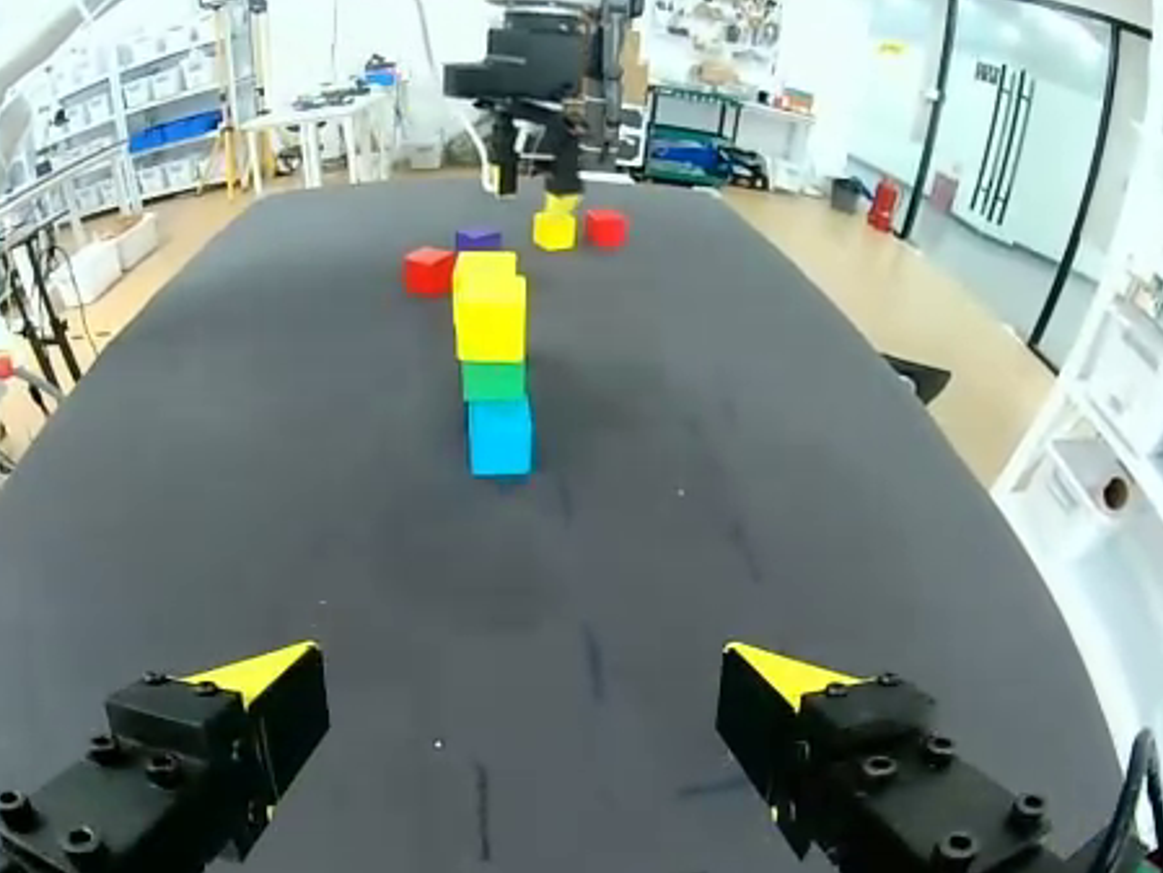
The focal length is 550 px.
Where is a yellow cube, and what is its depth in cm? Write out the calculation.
Location: (488, 312)
Endpoints: (489, 278), (489, 361)
Apparent size = 361 - 278 = 83 px
Actual size: about 3.8 cm
Distance = focal length * actual size / apparent size = 550 * 3.8 / 83 = 25.2 cm
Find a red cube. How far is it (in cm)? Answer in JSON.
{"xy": [431, 265], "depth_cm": 40.6}
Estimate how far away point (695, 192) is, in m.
0.718
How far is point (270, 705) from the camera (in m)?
0.077
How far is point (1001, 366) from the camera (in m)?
2.073
